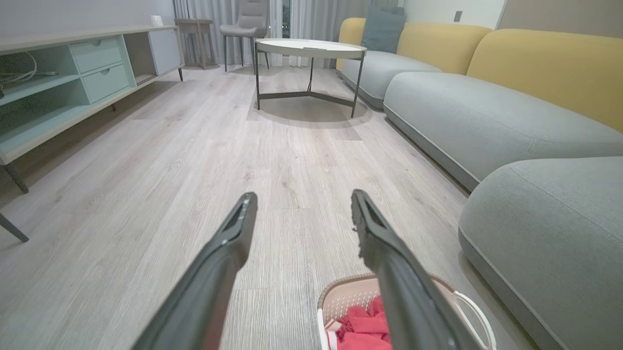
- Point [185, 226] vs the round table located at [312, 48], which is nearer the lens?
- Pretty sure it's point [185, 226].
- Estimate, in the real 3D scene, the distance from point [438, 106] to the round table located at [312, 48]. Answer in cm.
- Just about 89.8 cm.
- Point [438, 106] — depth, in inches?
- It's roughly 46.8 in from the lens.
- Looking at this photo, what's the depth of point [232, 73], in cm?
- That's 289.5 cm.
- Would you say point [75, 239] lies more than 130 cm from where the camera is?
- no
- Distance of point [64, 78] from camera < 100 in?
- yes
